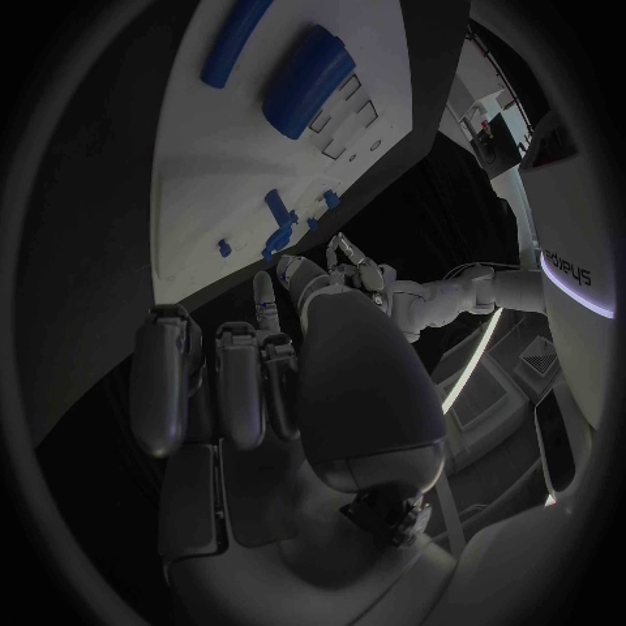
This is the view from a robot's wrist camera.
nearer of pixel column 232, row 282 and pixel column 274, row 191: Pixel column 274, row 191.
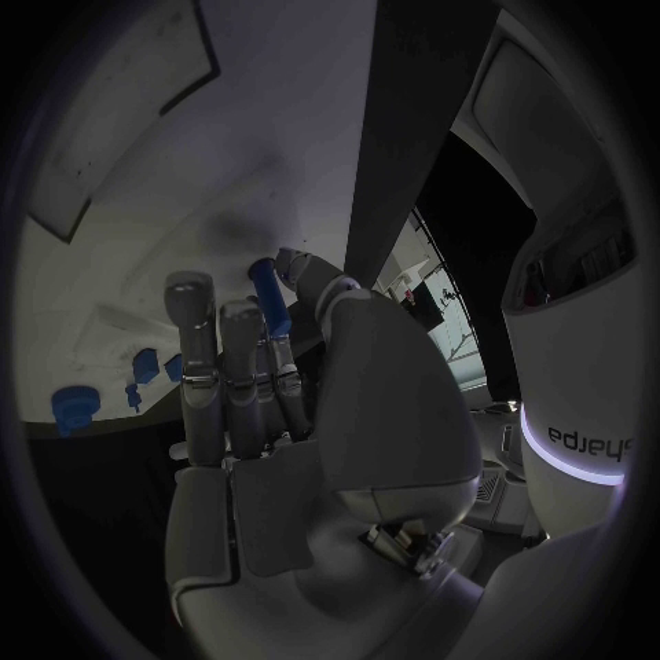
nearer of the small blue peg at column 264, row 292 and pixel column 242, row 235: Pixel column 242, row 235.
